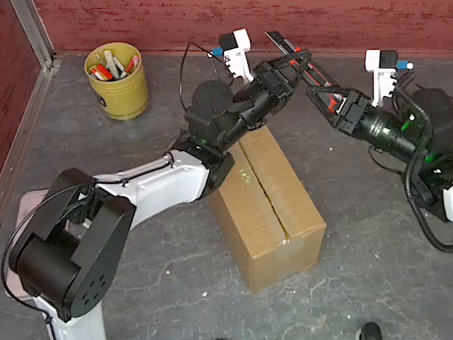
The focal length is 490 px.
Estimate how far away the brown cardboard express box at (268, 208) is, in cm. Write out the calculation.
Edges: (228, 227), (307, 188)
True size ≈ 14.5 cm
Size in pixels = sqrt((307 - 228)^2 + (227 - 188)^2) = 88 px
Depth = focal length * true size / size in pixels = 490 * 14.5 / 88 = 80.7 cm
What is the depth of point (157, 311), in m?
0.843
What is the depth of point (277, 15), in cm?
116.5
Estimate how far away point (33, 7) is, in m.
1.151
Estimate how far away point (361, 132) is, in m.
0.733
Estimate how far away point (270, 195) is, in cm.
80.4
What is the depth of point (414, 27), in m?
1.195
